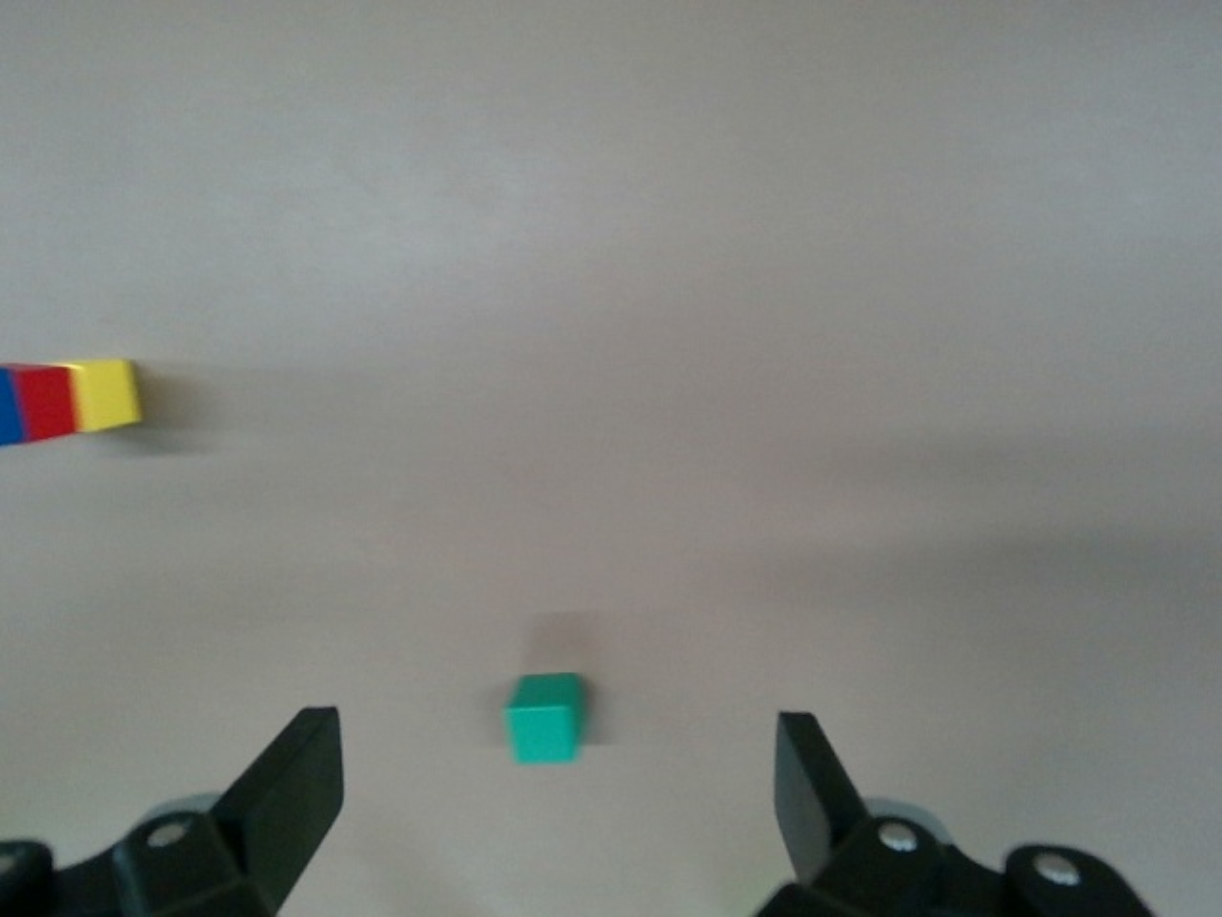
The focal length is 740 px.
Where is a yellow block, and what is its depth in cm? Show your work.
Position in the image: (104, 383)
Endpoints: (96, 360), (109, 426)
Size in the image = √((109 - 96)² + (426 - 360)²) = 67 px
Actual size ≈ 5.0 cm
Depth = focal length × actual size / size in the image = 740 × 5.0 / 67 = 55.2 cm
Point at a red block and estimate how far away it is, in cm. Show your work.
Position in the image: (44, 386)
Endpoints: (37, 366), (46, 438)
Size in the image = √((46 - 37)² + (438 - 366)²) = 73 px
Actual size ≈ 5.0 cm
Depth = focal length × actual size / size in the image = 740 × 5.0 / 73 = 50.7 cm
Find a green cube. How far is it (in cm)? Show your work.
Position in the image: (545, 711)
Endpoints: (545, 675), (545, 763)
Size in the image = 763 - 675 = 88 px
Actual size ≈ 6.5 cm
Depth = focal length × actual size / size in the image = 740 × 6.5 / 88 = 54.7 cm
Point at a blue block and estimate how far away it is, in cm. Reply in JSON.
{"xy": [10, 411], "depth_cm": 48.6}
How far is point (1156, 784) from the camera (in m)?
0.557
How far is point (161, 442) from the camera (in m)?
0.582
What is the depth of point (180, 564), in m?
0.604
